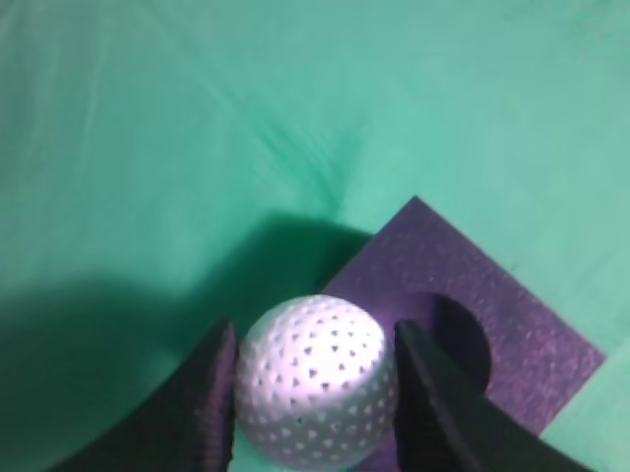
Q: What's the as-the-crow-flies distance from the ball at [315, 382] to the spot at [503, 277]? Give it in millimeters. No need to be exact. Digits only.
A: 103
Q: Locate the circular groove and estimate the distance from the camera (millimeters).
A: [458, 339], 179 mm
Q: How far does the spot at [485, 355] sit from the spot at [355, 442]? Give it in millimeters. No need to be exact. Digits only.
A: 88
